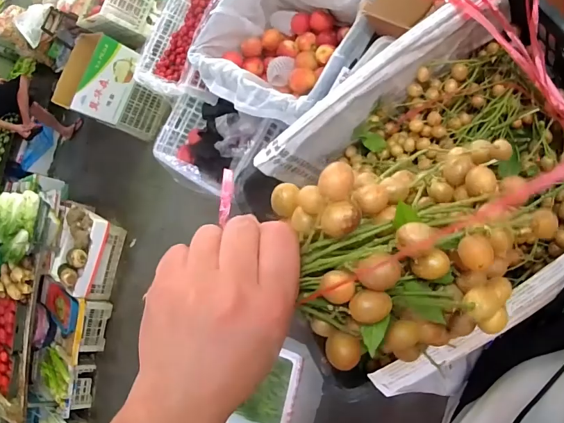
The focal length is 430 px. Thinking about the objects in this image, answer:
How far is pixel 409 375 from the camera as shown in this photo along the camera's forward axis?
1.466 feet

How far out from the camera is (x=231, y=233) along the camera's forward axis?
0.801ft

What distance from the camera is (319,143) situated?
58.0 cm

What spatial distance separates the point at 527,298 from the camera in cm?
37.8

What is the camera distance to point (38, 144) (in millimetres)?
3496

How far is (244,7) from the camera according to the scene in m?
1.165

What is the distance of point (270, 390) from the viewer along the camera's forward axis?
160.3 centimetres

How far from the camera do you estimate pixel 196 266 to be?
0.761 feet

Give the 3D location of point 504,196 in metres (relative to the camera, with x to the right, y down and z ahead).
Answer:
(0.154, -0.011, 0.267)

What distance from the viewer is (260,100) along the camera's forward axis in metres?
0.965
